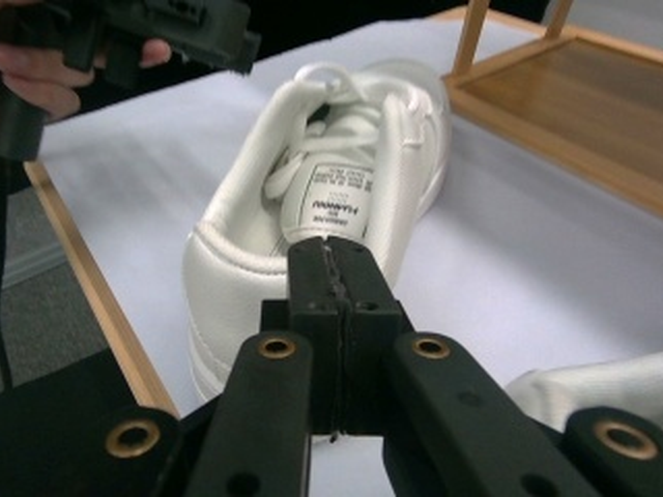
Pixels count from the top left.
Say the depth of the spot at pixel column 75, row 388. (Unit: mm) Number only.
296
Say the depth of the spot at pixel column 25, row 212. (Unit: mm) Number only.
1215
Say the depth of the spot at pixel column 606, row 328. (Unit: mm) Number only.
242
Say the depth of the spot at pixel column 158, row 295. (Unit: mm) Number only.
245
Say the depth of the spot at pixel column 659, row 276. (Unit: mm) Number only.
268
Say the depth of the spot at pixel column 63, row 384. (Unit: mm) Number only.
299
